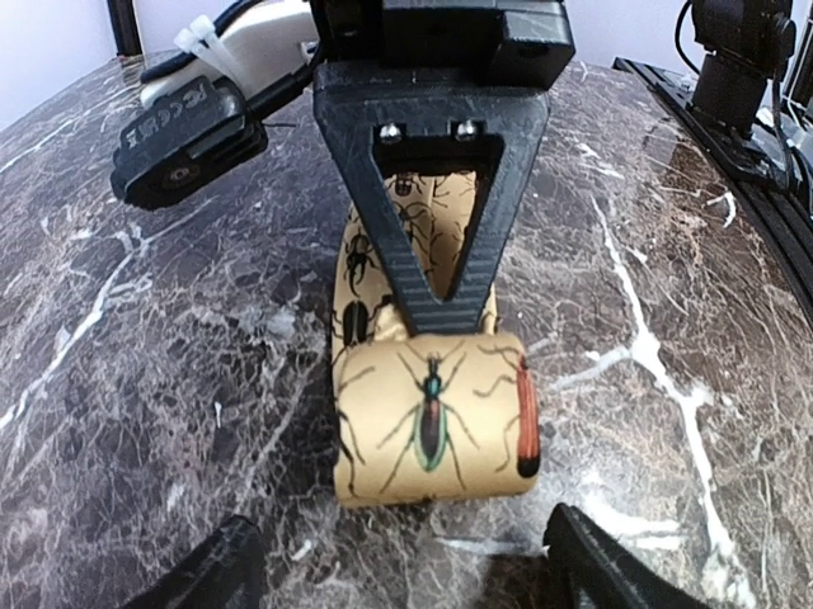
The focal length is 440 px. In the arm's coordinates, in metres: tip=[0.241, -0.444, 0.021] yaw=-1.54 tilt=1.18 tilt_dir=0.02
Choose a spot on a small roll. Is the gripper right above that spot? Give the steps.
Small roll: pixel (438, 418)
Spot straight below the gripper: (404, 546)
Gap right in the image ~ 0.005 m
Gap up in the image ~ 0.016 m
Image right, in the arm's axes = (cos(yaw), sin(yaw)) = (cos(-1.54), sin(-1.54)) = (0.031, -1.000)
Image up, in the arm's axes = (-sin(yaw), cos(yaw)) = (1.000, 0.031)
Move = gap right * image right + gap up * image up = 0.005 * (0.031, -1.000) + 0.016 * (1.000, 0.031) = (0.016, -0.005) m
Goal = tip + move = (0.241, -0.444) + (0.016, -0.005) = (0.257, -0.449) m
Distance to move = sqrt(0.016**2 + (-0.005)**2) = 0.017 m
Lined up (within 0.02 m)? 0.017 < 0.02, so yes
